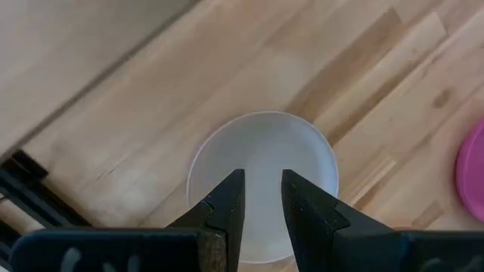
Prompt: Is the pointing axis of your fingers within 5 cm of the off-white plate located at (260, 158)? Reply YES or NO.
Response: NO

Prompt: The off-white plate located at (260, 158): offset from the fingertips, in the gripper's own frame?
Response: 1.0 cm to the right, 7.1 cm down and 18.0 cm forward

